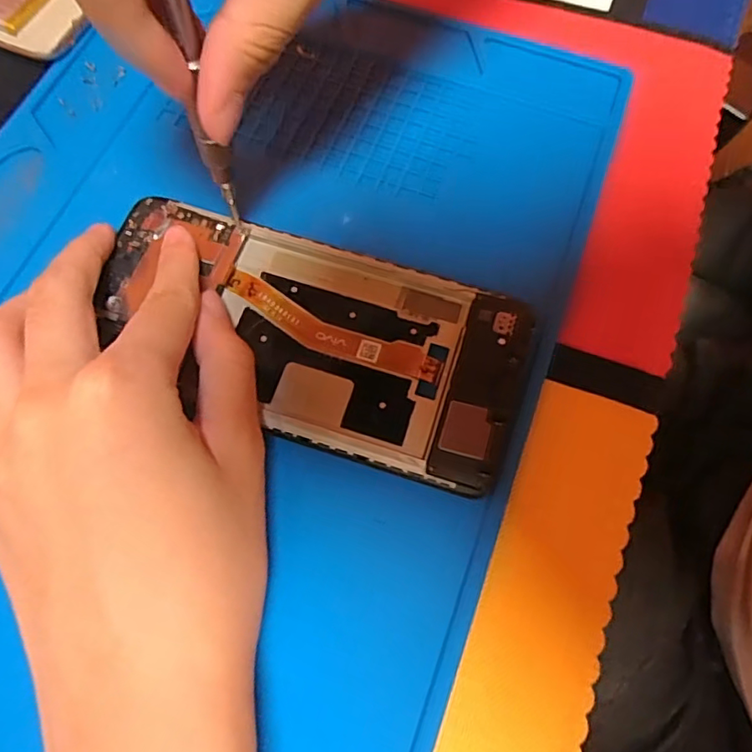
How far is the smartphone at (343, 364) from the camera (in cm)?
19.1
